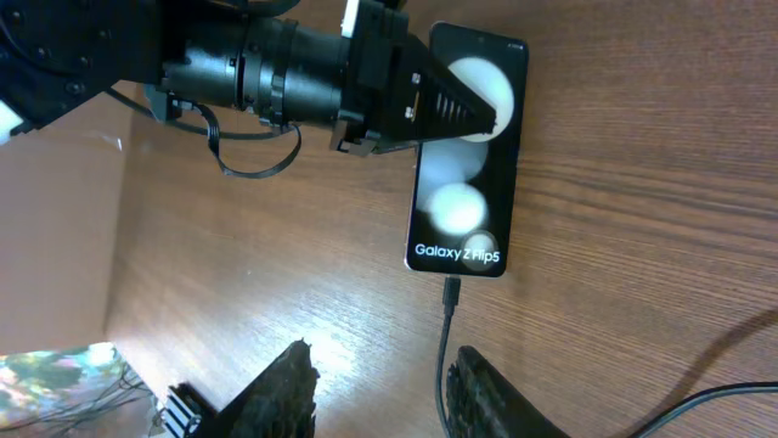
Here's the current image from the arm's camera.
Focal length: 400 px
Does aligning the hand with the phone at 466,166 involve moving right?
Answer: yes
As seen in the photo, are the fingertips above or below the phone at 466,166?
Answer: The fingertips appear below the phone at 466,166 in the photo.
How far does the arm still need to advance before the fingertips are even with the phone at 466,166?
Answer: The phone at 466,166: 186 millimeters.
